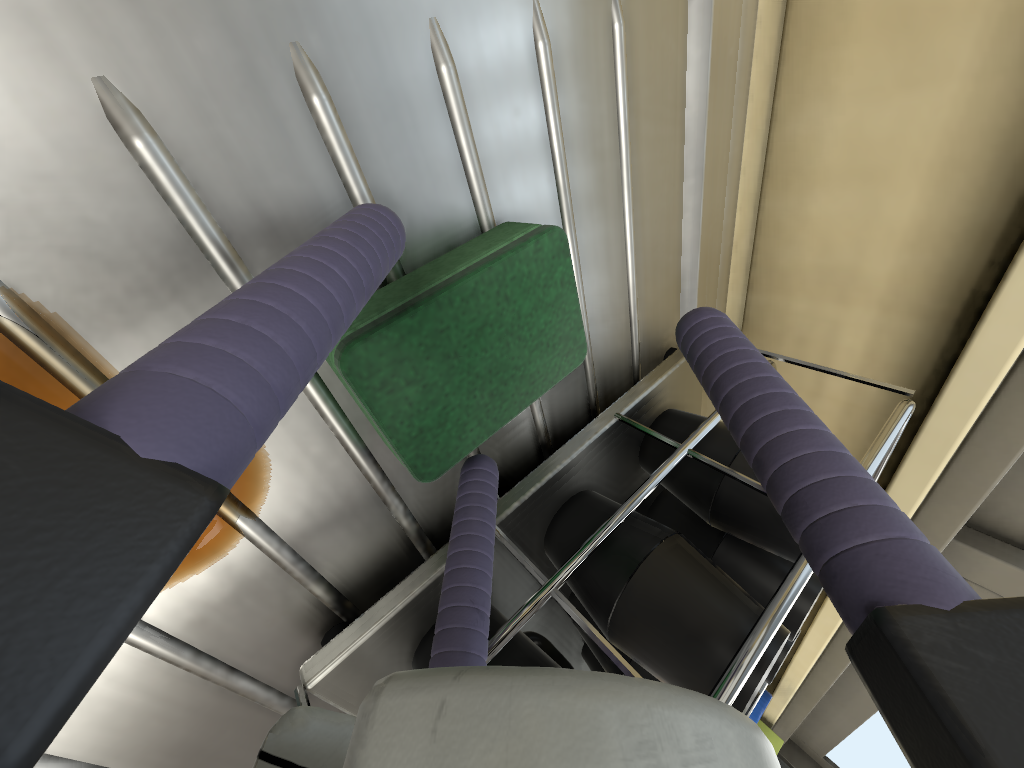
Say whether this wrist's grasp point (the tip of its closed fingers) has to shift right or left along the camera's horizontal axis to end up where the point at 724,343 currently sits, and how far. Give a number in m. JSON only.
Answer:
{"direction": "right", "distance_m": 0.055}

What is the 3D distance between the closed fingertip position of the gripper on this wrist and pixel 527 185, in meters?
0.078

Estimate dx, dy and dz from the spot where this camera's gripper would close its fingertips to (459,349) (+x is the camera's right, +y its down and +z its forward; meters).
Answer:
(-0.021, 0.000, -0.009)

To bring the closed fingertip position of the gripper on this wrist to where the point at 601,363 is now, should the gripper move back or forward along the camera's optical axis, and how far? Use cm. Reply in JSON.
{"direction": "forward", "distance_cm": 10.4}

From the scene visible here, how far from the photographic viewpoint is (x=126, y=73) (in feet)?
0.290

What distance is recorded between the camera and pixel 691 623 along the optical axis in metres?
0.166

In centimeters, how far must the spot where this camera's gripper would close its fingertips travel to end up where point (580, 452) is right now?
10.3

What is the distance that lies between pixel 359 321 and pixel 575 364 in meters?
0.095

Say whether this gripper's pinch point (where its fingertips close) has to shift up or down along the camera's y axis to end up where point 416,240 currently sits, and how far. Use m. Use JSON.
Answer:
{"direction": "up", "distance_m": 0.042}

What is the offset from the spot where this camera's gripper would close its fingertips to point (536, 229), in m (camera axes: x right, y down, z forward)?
(0.006, -0.045, 0.000)

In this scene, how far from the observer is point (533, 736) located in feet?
0.105

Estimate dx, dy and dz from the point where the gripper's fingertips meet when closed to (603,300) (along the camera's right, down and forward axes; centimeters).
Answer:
(5.0, -3.7, 8.3)

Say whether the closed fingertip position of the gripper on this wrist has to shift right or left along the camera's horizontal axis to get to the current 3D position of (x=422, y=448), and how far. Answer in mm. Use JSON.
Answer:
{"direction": "left", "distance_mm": 35}

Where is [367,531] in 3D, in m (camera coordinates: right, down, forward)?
(-0.067, 0.068, 0.177)

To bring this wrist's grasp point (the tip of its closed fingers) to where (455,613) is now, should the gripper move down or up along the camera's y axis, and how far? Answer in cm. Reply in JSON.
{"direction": "down", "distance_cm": 8.1}

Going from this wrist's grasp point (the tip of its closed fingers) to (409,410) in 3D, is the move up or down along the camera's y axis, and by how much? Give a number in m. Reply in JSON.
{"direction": "down", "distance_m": 0.020}

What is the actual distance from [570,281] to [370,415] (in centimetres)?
9.1

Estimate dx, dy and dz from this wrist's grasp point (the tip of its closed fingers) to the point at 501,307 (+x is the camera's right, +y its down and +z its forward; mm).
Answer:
(-7, -16, -4)

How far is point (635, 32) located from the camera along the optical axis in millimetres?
172

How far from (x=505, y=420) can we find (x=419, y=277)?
65 mm
